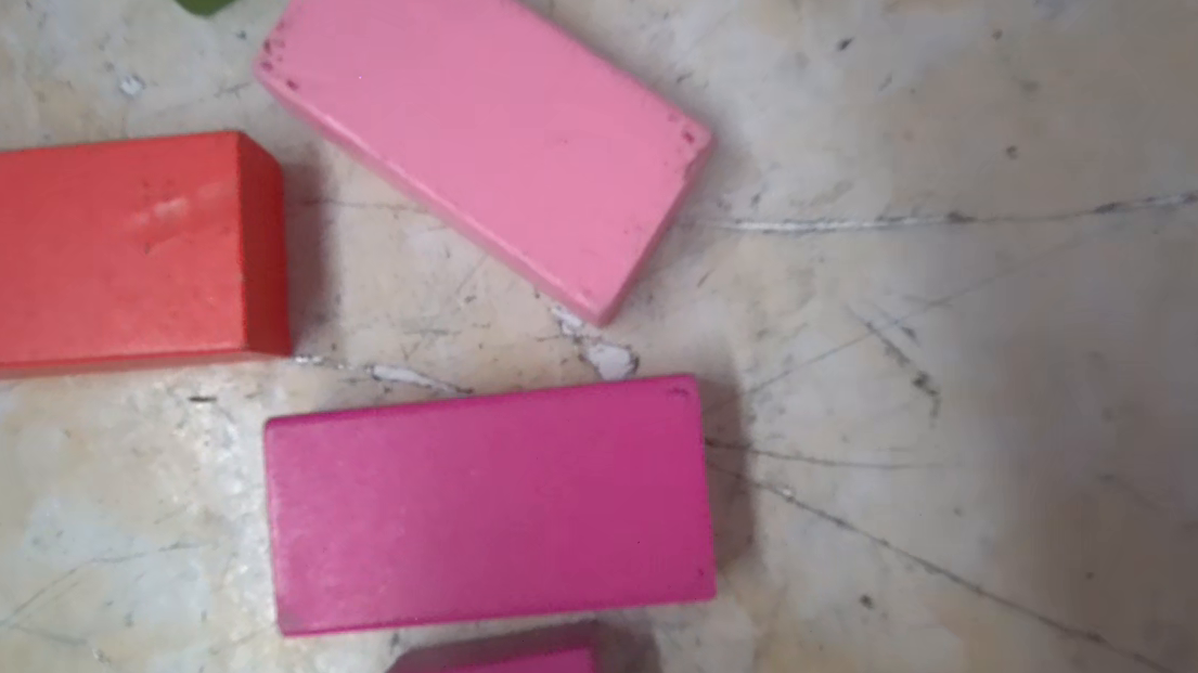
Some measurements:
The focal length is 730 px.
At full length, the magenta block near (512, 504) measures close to 6.0 centimetres.
